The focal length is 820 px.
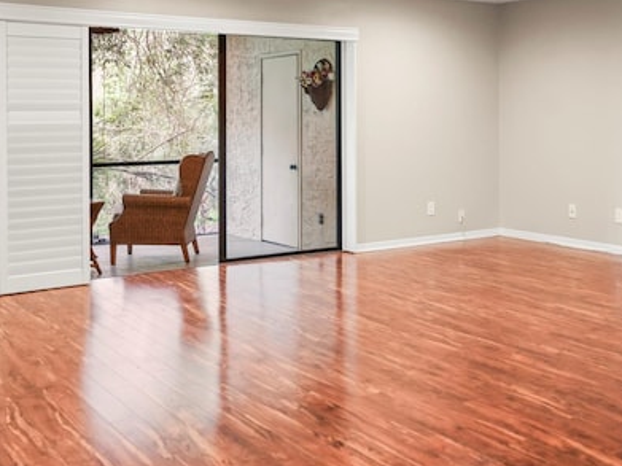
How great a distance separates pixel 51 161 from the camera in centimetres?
589

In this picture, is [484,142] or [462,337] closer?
[462,337]

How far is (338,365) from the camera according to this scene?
4.00 m

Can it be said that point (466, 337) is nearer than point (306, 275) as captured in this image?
Yes

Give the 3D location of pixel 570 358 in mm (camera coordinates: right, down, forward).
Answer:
(1276, 618, 4025)

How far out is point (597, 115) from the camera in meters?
7.34

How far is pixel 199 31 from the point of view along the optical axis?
6.48m

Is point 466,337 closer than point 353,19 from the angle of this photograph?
Yes

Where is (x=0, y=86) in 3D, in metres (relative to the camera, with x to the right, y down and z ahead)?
(-2.11, -1.00, 5.64)

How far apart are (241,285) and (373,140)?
7.14ft

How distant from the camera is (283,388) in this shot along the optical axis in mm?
3658

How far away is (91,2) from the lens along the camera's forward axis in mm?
5981

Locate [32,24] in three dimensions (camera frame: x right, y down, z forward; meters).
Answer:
(-1.94, -1.45, 5.73)

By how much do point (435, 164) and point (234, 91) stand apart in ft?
7.07

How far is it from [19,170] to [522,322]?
3531mm

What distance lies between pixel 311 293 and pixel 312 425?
2.51m

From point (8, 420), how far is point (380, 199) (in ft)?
15.5

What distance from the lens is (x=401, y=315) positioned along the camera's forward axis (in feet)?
16.4

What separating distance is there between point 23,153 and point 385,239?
3.33 meters

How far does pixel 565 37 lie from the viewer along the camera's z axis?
756 cm

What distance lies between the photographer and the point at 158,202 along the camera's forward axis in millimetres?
6980

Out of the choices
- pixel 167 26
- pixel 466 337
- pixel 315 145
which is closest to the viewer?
pixel 466 337

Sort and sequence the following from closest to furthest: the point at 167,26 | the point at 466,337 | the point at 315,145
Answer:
1. the point at 466,337
2. the point at 167,26
3. the point at 315,145
